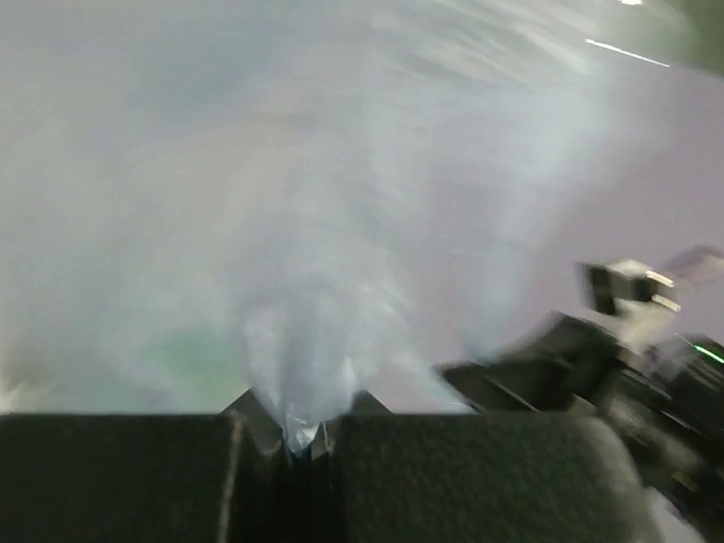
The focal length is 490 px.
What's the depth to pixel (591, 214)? 0.701 m
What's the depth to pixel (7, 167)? 0.577 m
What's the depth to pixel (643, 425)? 0.345 m
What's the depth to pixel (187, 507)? 0.029 m
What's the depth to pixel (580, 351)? 0.336 m
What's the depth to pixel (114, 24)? 0.571 m
